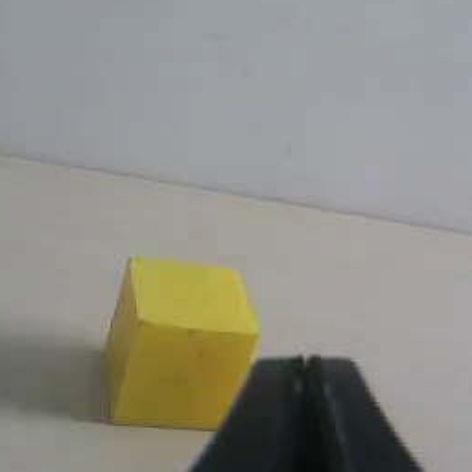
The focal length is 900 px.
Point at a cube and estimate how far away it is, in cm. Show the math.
Pixel: (181, 342)
Edge pixels: (177, 427), (188, 265)
Apparent span = √((188 - 177)² + (427 - 265)²) = 162 px
True span ≈ 8.3 cm
Depth = focal length × true span / apparent span = 900 × 8.3 / 162 = 46.1 cm
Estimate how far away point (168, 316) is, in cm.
43.4
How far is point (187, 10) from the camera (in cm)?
65.4
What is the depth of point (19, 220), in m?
0.595
